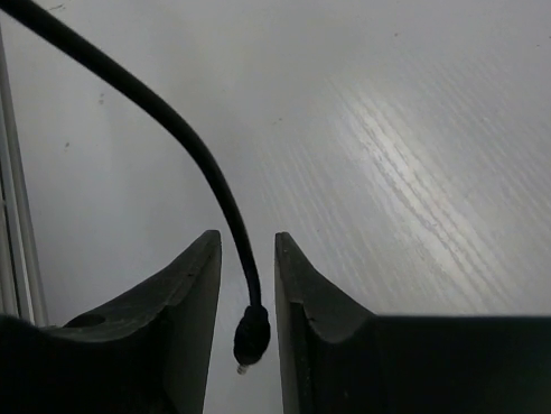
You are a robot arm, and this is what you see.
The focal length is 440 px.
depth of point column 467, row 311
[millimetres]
175 mm
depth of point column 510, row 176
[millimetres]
180 mm
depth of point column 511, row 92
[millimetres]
187 mm
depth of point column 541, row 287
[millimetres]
166 mm
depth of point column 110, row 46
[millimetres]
311 mm
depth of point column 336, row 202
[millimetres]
209 mm
